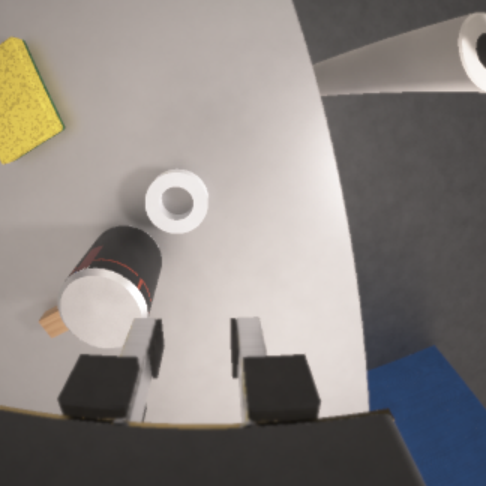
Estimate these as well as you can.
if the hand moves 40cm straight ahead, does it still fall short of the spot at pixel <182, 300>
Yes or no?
no
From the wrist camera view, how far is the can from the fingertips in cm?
~13.1cm
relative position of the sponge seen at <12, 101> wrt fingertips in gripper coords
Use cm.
left: 18.0cm / up: 11.3cm / forward: 18.3cm
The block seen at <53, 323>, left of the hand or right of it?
left
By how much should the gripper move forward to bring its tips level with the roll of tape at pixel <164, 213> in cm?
~20.1cm
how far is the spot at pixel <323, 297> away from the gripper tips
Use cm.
~27.7cm
